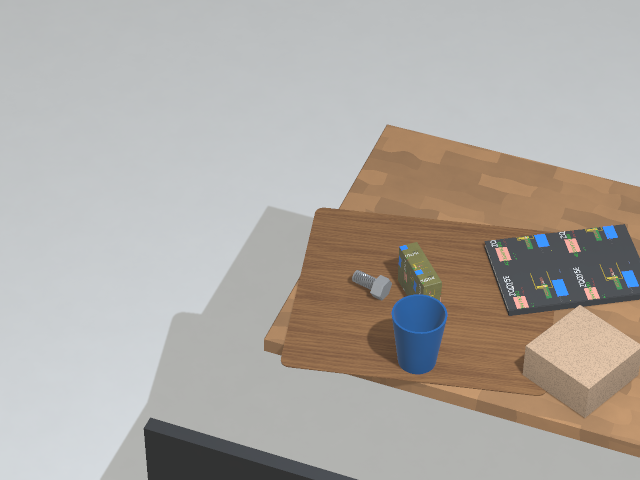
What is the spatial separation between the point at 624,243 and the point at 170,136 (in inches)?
61.31

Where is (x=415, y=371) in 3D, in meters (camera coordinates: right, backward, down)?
(0.136, -2.818, 0.188)

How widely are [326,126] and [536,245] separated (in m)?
1.413

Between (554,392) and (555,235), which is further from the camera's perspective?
(555,235)

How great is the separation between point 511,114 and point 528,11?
39.2 cm

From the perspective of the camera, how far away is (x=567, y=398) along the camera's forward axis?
2770 millimetres

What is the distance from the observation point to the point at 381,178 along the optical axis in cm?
314.0

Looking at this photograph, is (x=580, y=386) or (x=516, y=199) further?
(x=516, y=199)

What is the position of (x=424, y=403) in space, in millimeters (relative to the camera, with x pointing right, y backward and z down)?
(198, -3752, 310)

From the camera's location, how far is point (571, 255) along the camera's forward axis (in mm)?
2990

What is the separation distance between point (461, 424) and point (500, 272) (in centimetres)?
80.9

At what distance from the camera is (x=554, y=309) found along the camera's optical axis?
291.9 centimetres

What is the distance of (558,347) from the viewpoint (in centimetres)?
277.9

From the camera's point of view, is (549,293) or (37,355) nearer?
(549,293)

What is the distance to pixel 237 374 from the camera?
3.806m

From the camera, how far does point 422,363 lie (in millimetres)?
2804

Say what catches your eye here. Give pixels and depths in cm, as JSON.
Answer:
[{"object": "bolt", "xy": [373, 284], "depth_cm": 291.9}, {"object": "book", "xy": [565, 269], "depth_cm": 296.7}]

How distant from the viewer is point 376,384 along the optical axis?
3.788 m
